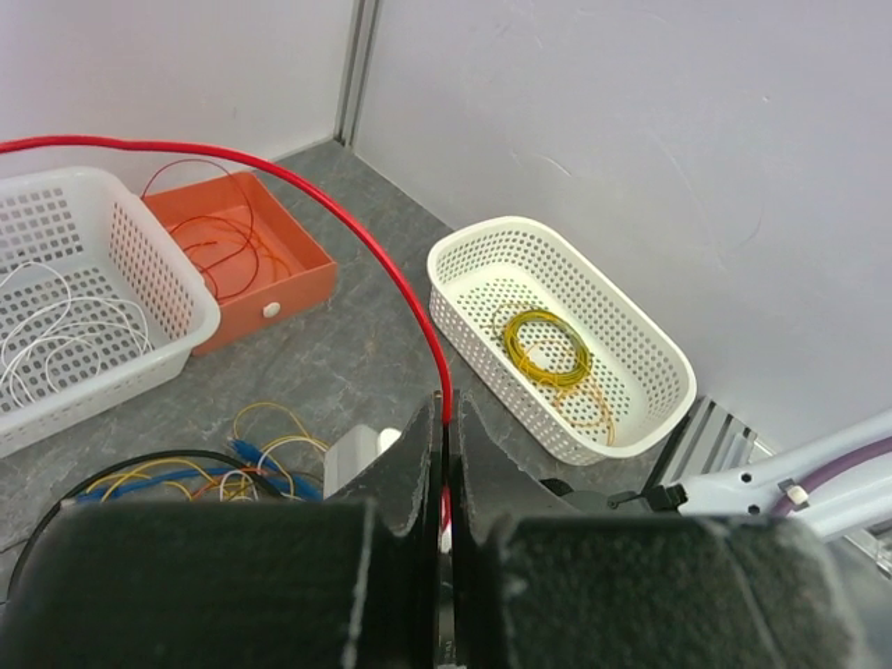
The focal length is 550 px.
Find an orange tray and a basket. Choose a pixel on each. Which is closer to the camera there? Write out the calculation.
Orange tray: at (202, 215), depth ≈ 71.2 cm
Basket: at (499, 265), depth ≈ 81.5 cm
Compare the depths: 71.2 < 81.5
Closer to the camera: orange tray
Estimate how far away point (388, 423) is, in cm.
62.2
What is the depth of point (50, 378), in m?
0.528
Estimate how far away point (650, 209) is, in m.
0.707
